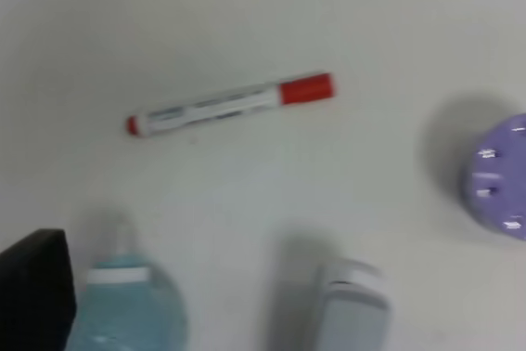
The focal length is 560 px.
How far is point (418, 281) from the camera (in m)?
0.372
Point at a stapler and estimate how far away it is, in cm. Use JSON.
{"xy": [350, 314], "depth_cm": 29.4}
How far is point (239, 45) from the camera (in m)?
0.404
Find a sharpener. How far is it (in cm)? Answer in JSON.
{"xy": [128, 314], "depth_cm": 33.2}
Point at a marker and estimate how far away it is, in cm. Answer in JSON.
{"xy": [230, 102], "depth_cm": 37.3}
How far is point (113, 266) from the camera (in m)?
0.349
